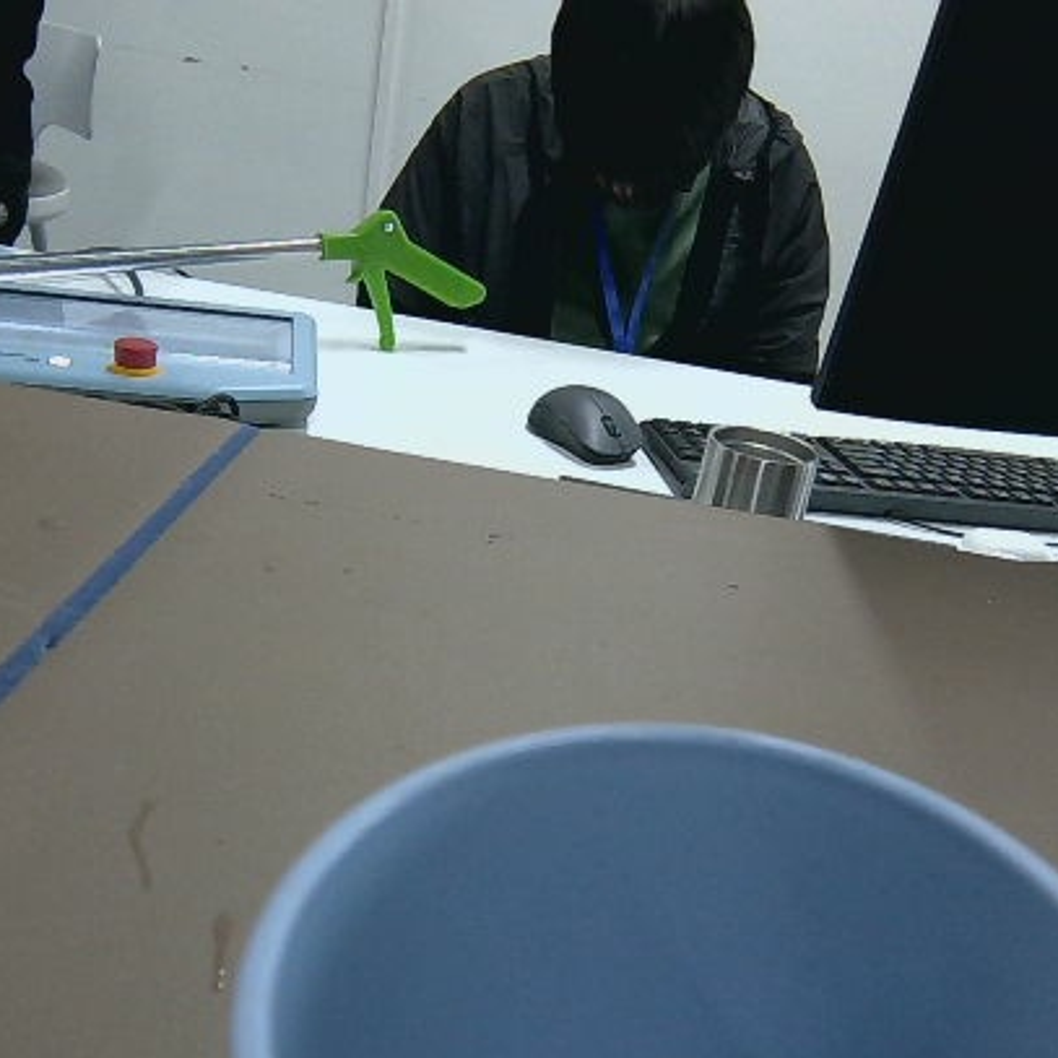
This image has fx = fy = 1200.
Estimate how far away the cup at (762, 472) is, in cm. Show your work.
True span: about 5.4 cm
Edges: (704, 461), (811, 482)
Apparent span = sqrt((811 - 704)^2 + (482 - 461)^2) = 109 px
Distance from the camera = focal length * true span / apparent span = 1200 * 5.4 / 109 = 59.4 cm
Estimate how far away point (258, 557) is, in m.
0.44
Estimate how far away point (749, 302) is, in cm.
139.6
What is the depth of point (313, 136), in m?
2.28
